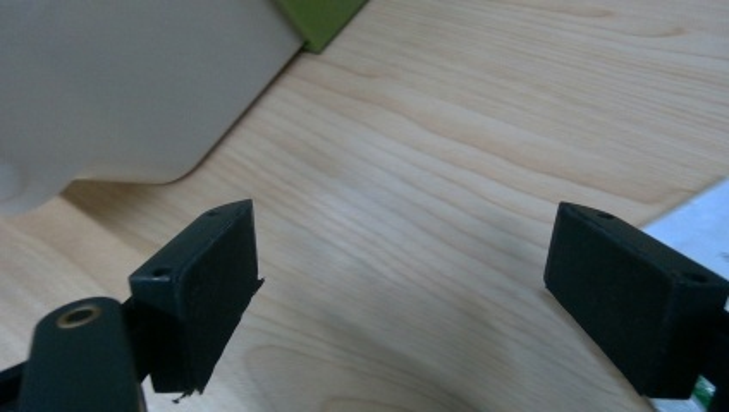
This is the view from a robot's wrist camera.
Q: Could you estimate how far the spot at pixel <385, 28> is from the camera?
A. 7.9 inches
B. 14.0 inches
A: A. 7.9 inches
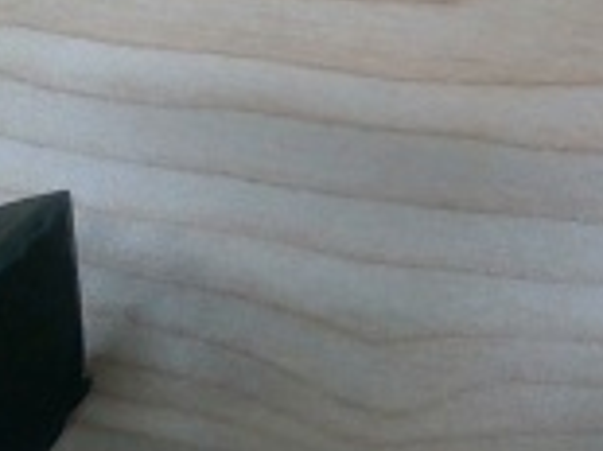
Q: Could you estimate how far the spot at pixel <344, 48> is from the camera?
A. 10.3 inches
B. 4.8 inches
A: B. 4.8 inches
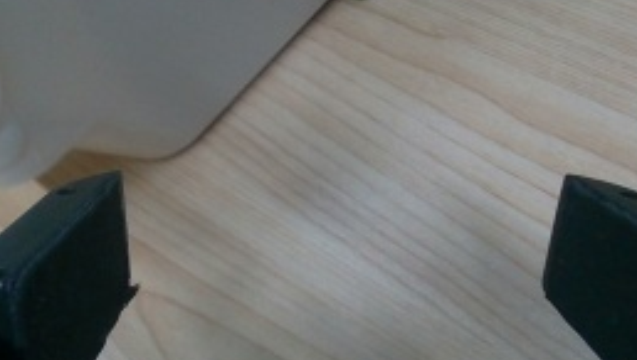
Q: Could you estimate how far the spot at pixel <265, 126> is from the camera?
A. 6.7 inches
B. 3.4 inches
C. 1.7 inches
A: A. 6.7 inches
